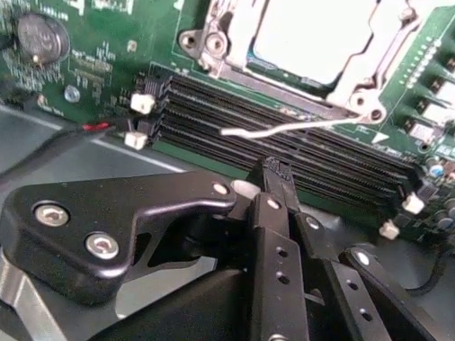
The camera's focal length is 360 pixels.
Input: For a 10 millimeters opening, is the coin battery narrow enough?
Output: no
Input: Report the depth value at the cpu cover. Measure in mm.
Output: ~153 millimeters
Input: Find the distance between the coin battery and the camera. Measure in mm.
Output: ~162 millimeters
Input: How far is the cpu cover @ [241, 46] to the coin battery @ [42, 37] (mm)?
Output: ~92 millimeters
